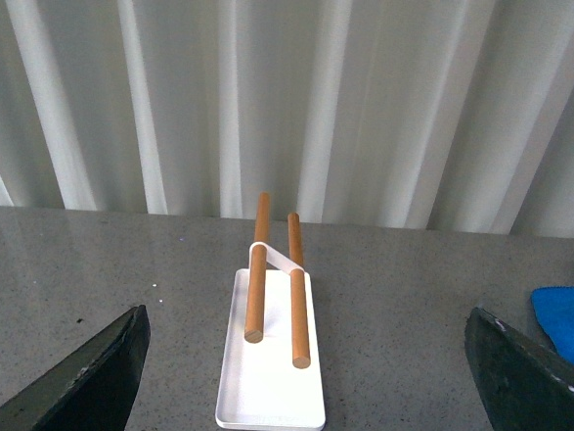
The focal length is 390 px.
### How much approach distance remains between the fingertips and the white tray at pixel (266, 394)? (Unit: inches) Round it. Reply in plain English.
The forward offset of the white tray at pixel (266, 394) from the gripper's fingertips along the tool axis is 7 inches.

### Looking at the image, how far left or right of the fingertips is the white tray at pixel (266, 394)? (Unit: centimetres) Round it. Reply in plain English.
The sideways correction needed to align the end effector with the white tray at pixel (266, 394) is 1 centimetre to the left.

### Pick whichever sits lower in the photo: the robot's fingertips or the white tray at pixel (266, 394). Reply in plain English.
In the photo, the white tray at pixel (266, 394) appears lower than the robot's fingertips.

